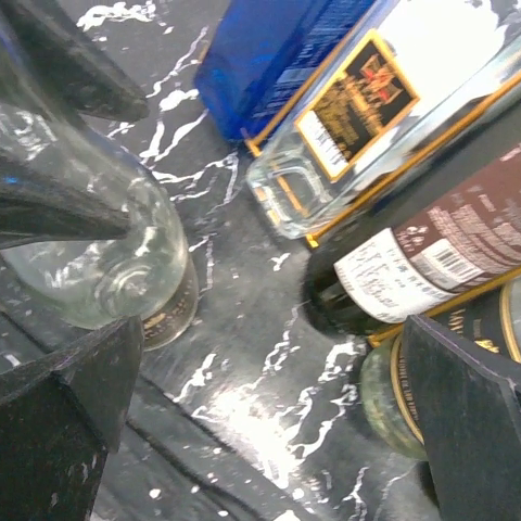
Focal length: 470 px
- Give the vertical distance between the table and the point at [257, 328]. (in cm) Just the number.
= 0.0
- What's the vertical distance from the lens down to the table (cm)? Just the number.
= 35.7
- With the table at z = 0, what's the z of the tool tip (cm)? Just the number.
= 20.7
